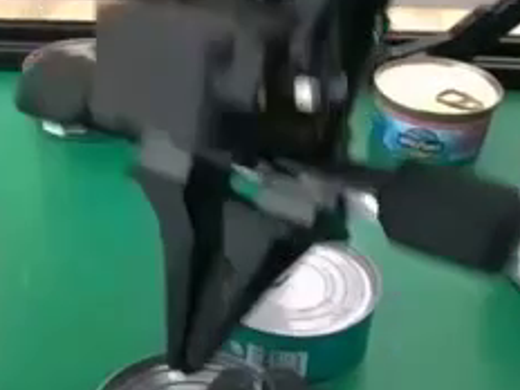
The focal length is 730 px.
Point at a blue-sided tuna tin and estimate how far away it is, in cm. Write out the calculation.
Location: (438, 95)
Edges: (377, 109), (494, 109)
Size in pixels = 494 - 377 = 117 px
True size ~ 7.5 cm
Depth = focal length * true size / size in pixels = 730 * 7.5 / 117 = 46.8 cm
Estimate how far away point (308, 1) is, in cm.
20.8
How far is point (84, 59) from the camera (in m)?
0.269
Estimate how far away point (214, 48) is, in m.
0.185
